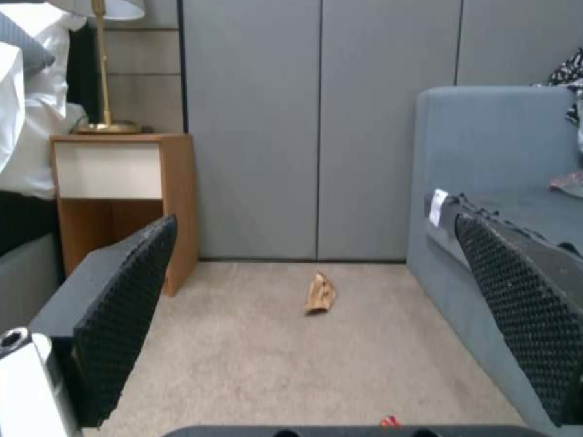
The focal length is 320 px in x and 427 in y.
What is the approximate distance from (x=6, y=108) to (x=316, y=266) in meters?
1.111

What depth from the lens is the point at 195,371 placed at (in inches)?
31.12

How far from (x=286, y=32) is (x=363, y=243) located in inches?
29.46

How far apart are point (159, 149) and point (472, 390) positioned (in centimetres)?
102.3

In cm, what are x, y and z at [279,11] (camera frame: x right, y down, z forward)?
(-4.8, -60.0, 121.5)

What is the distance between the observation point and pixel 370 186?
1365 millimetres

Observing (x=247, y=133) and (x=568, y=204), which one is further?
(x=247, y=133)

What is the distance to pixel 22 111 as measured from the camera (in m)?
0.807

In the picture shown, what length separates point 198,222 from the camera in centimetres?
143.9

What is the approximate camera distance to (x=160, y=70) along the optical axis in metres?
1.284

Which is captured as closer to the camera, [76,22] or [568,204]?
[568,204]

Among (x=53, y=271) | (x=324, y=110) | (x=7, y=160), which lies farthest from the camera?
(x=324, y=110)

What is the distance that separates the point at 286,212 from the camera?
141.2 centimetres

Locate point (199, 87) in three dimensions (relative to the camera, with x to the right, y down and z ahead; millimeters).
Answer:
(-380, -409, 1297)

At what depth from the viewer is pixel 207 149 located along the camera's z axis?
1.358 meters

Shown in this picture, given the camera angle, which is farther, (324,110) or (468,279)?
(324,110)

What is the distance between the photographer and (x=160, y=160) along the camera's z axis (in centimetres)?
103.7

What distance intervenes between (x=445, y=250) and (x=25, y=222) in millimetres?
1265

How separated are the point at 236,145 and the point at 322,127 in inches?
14.45

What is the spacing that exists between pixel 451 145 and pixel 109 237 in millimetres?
1425

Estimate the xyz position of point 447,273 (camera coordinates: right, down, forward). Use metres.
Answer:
(0.449, 0.119, 0.913)

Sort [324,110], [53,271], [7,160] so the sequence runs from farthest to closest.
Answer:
[324,110], [53,271], [7,160]

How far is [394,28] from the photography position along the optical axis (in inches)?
47.67
